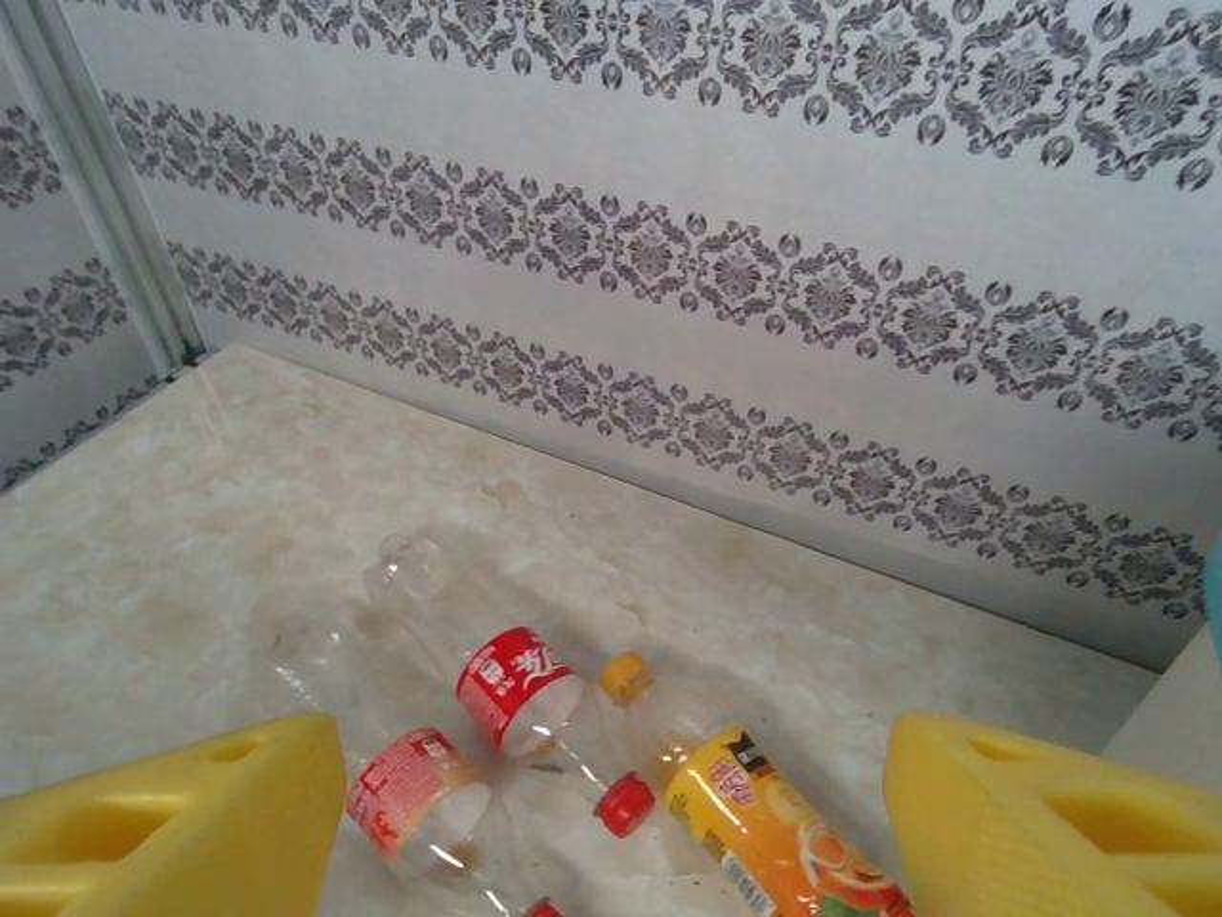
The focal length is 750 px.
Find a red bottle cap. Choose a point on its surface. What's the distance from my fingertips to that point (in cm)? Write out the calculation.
Where the fingertips would meet: pixel (616, 750), depth ~ 9.3 cm
Red bottle cap: pixel (625, 807), depth ~ 39.6 cm
Ahead = object depth - fingertip depth = 39.6 - 9.3 = 30.3 cm
Right of the fingertips ~ 0.7 cm
Down from the fingertips ~ 14.5 cm
Straight-line distance = sqrt(ahead**2 + right**2 + down**2) = sqrt(30.3**2 + 0.7**2 + 14.5**2) = 33.6 cm
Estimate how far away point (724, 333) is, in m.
0.51
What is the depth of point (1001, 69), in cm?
35.3
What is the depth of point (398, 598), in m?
0.54
